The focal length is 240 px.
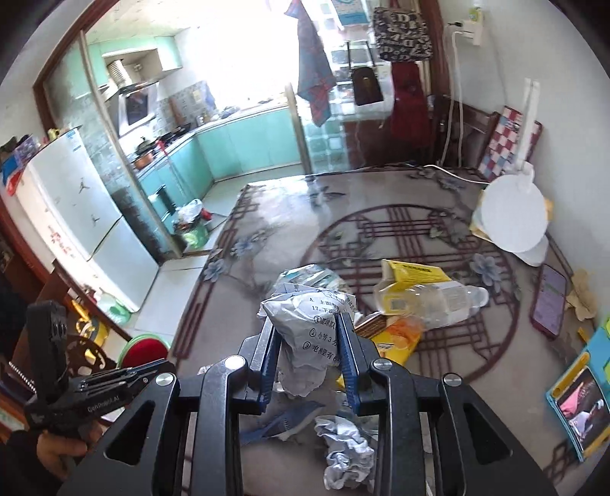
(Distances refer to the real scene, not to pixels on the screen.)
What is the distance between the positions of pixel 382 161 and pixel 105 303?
6.998ft

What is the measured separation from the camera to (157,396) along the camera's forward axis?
0.055m

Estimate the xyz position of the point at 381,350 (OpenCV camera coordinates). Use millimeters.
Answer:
(98, 119, 275)

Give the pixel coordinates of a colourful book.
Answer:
(579, 408)

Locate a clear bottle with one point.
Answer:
(431, 298)

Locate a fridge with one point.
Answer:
[76,221]

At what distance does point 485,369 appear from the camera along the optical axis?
24.0cm

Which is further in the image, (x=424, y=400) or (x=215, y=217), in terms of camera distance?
(x=215, y=217)

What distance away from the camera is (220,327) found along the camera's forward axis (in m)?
0.394

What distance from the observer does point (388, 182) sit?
2.024ft

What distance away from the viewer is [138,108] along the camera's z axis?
1.707 m

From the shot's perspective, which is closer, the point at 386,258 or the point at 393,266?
the point at 393,266

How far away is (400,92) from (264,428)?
4.046 feet

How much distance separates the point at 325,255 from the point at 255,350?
0.385m

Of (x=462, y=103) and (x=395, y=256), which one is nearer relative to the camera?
(x=395, y=256)

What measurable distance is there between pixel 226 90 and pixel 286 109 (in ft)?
3.270

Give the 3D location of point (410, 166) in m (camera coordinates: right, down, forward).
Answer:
(0.341, -0.294, 0.667)

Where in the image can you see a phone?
(549,298)

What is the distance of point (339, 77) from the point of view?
834mm

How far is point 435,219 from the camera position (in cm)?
47.6

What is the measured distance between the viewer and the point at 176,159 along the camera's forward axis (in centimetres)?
205.0
